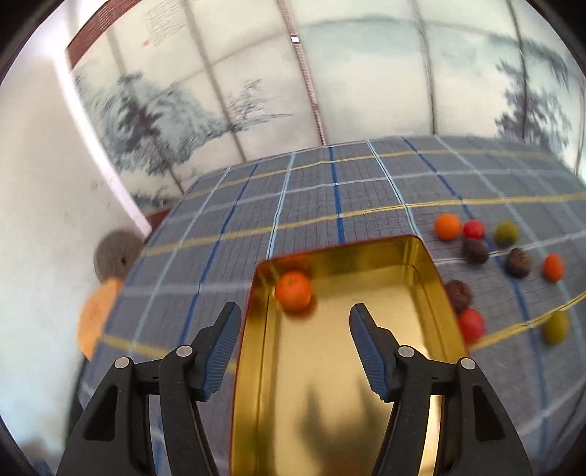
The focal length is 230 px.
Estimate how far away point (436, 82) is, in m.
0.573
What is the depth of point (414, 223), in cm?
28.3
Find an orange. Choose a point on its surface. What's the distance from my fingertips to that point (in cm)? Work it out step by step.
Where the fingertips would meet: pixel (293, 306), depth ≈ 13.1 cm
Orange: pixel (293, 291), depth ≈ 22.2 cm
Forward = object depth − fingertip depth = 22.2 − 13.1 = 9.1 cm
Right of the fingertips ≈ 0.0 cm
Down from the fingertips ≈ 0.9 cm
Distance = √(forward² + right² + down²) = √(9.1² + 0.0² + 0.9²) = 9.1 cm
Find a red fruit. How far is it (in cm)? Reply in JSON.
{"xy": [471, 323], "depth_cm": 14.4}
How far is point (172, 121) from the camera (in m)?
0.973
